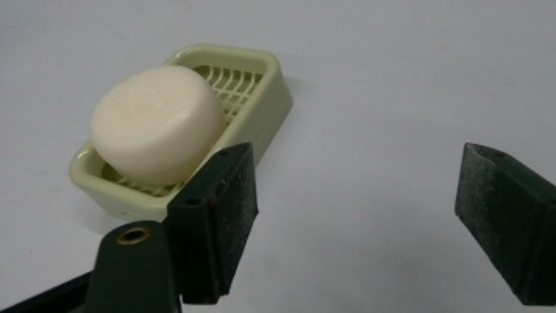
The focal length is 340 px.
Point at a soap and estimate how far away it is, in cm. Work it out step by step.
Location: (155, 121)
Opposite edges: (114, 169), (203, 79)
Size in pixels = √((203 − 114)² + (169 − 79)²) = 127 px
Actual size ≈ 6.2 cm
Depth = focal length × actual size / size in pixels = 340 × 6.2 / 127 = 16.6 cm
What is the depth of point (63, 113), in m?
0.264
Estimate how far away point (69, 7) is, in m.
0.380
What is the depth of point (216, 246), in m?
0.072
